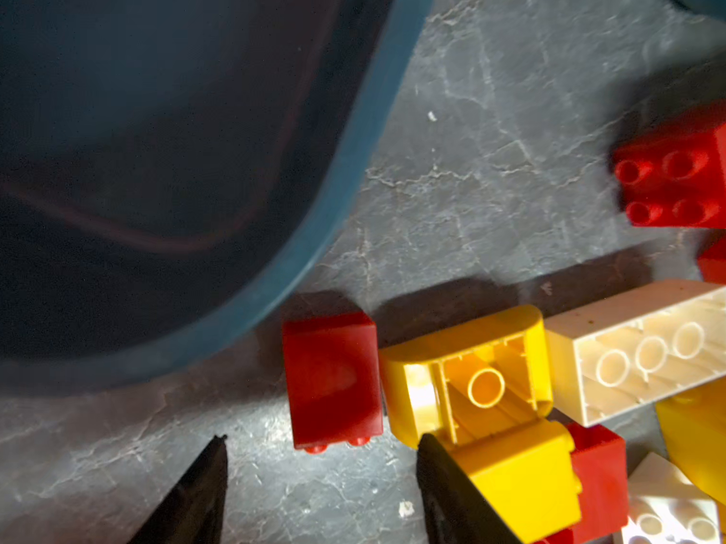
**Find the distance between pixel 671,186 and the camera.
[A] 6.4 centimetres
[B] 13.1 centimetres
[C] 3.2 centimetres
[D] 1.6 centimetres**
[B] 13.1 centimetres

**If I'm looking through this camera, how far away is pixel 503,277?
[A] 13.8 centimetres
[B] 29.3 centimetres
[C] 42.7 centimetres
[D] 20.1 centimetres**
[A] 13.8 centimetres

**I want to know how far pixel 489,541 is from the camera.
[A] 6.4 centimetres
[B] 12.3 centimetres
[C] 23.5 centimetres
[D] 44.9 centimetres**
[A] 6.4 centimetres

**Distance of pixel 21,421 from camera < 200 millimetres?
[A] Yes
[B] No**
[A] Yes

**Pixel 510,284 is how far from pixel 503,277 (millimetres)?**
4 millimetres.

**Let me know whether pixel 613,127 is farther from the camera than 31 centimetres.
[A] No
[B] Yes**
[A] No

